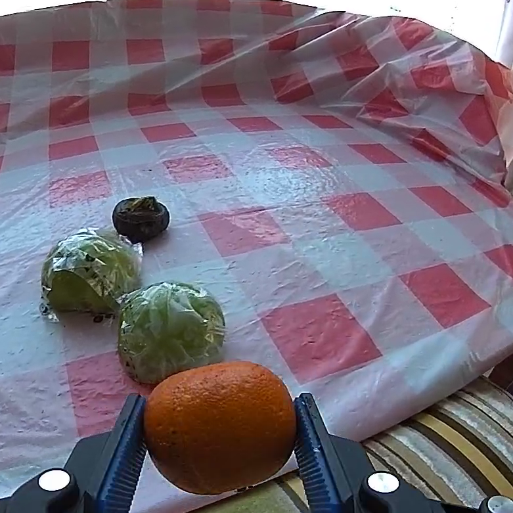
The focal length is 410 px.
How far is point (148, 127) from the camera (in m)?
0.464
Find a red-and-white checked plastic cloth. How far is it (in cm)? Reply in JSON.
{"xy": [324, 158], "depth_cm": 41.8}
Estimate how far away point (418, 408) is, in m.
0.201
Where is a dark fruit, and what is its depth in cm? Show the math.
Pixel: (141, 217)
Endpoints: (113, 223), (169, 216)
Apparent size = sqrt((169 - 113)^2 + (223 - 216)^2) = 56 px
Physical size: about 4.1 cm
Depth = focal length * physical size / apparent size = 410 * 4.1 / 56 = 30.0 cm
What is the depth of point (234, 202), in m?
0.333
